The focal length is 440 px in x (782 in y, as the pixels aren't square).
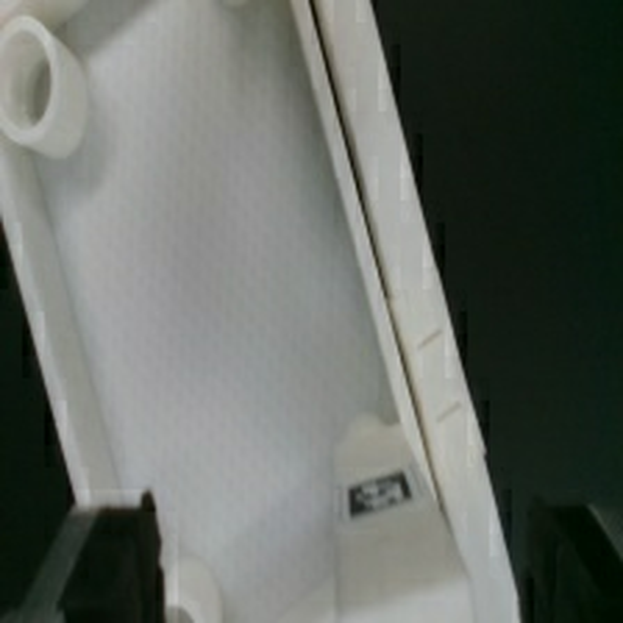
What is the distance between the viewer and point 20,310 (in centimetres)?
22.8

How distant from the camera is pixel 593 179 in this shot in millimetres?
219

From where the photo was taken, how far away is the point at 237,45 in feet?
0.72

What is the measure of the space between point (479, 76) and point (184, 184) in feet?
0.49

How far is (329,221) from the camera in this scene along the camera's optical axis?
221 mm

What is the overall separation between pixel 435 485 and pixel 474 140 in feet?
0.32

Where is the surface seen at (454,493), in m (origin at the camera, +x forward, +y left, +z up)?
(0.197, -0.062, -0.047)

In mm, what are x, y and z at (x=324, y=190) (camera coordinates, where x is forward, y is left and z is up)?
(221, -4, 33)

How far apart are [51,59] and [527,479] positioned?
25.4 cm

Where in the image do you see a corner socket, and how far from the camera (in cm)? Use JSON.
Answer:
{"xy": [34, 98], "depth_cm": 22.2}

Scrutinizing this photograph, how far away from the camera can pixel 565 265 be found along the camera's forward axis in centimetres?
22.0

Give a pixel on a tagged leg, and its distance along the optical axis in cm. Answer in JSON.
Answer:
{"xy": [376, 479], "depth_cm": 16.0}

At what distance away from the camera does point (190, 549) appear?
226 millimetres

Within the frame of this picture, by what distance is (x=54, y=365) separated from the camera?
20.2cm

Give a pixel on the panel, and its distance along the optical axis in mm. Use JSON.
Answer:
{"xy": [223, 335], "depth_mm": 224}

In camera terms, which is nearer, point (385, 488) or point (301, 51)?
point (385, 488)

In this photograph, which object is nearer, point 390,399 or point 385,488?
point 385,488

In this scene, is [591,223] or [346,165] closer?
[346,165]

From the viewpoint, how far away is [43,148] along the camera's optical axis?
20.9 centimetres

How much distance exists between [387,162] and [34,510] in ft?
0.68
